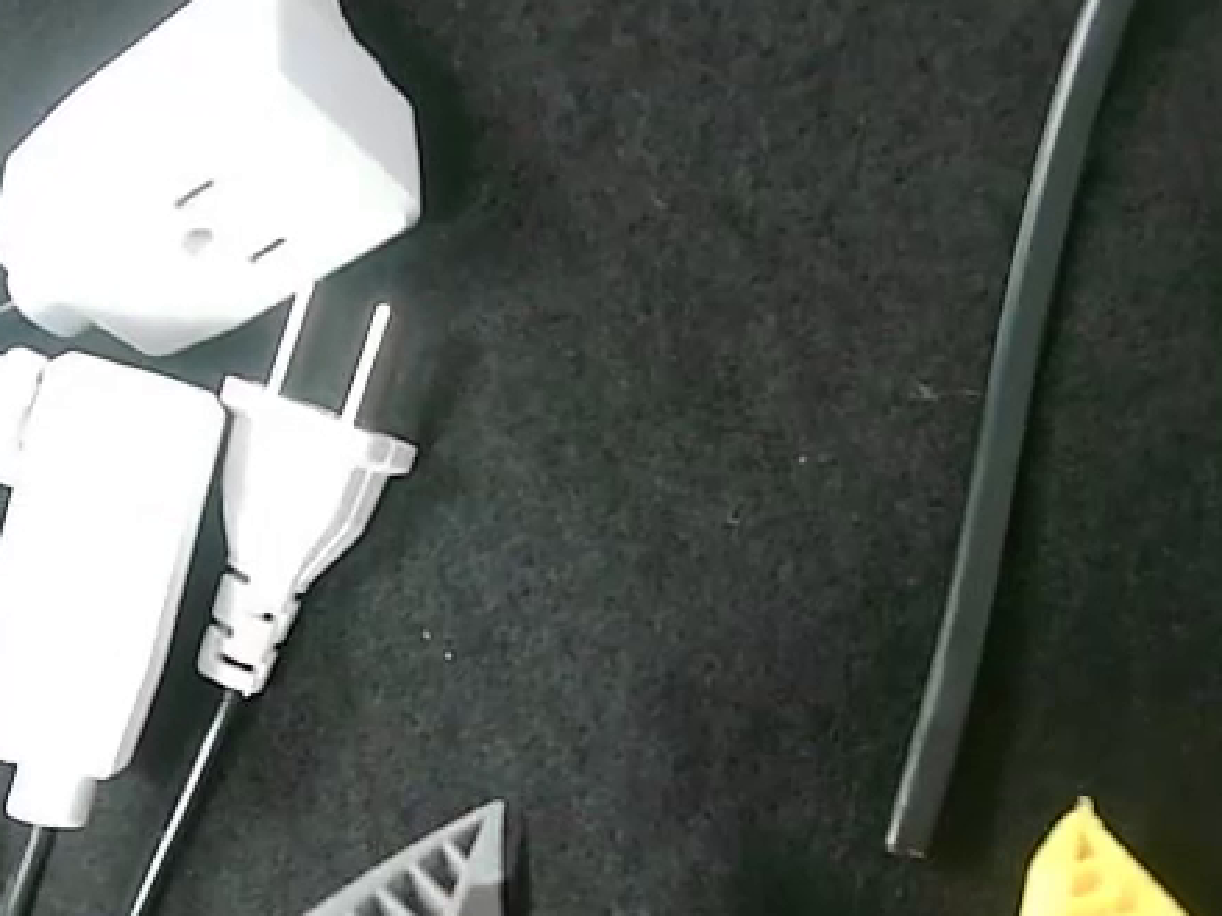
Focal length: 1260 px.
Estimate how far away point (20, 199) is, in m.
0.165
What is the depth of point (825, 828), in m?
0.141
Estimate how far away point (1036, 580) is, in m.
0.135
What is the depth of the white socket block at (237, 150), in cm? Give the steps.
Actual span ≈ 5.7 cm
Opposite edges: (10, 284), (380, 67)
Span in pixels = sqrt((380 - 10)^2 + (284 - 67)^2) = 429 px
Distance from the camera = focal length * actual span / span in pixels = 1260 * 5.7 / 429 = 16.7 cm
